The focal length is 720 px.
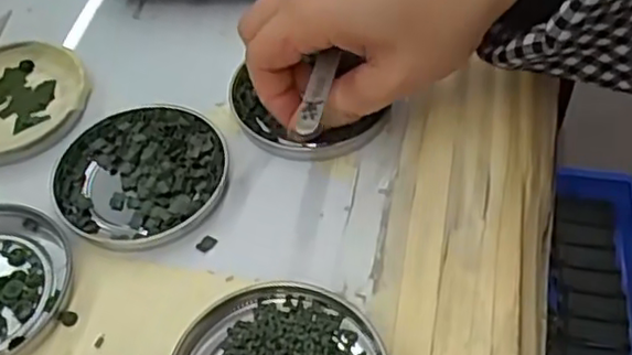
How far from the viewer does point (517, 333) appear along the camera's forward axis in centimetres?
27.5

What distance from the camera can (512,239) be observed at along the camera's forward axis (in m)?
0.30

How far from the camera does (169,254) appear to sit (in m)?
0.31

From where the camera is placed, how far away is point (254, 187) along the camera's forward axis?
32.6cm

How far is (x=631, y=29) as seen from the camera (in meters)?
0.30

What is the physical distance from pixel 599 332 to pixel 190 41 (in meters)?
0.89

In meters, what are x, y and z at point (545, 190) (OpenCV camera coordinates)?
(0.104, 0.006, 0.330)

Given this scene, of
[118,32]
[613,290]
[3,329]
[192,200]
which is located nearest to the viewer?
[3,329]

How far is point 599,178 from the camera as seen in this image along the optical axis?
122.0cm

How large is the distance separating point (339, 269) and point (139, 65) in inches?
7.26

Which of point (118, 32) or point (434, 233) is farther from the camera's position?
point (118, 32)

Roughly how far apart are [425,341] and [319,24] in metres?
0.13

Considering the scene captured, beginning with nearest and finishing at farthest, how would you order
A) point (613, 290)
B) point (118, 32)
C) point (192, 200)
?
point (192, 200), point (118, 32), point (613, 290)

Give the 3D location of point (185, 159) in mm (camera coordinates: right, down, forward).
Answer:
(-60, -8, 331)

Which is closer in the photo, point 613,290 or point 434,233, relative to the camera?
point 434,233

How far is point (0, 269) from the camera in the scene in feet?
1.00

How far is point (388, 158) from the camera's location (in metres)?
0.33

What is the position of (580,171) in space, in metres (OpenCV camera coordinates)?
(0.444, -0.010, 1.225)

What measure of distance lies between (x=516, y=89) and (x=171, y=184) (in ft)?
0.55

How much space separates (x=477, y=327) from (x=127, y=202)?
0.16 metres

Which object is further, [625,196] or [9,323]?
[625,196]

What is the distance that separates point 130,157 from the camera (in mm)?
337

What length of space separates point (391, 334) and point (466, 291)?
3.5 cm
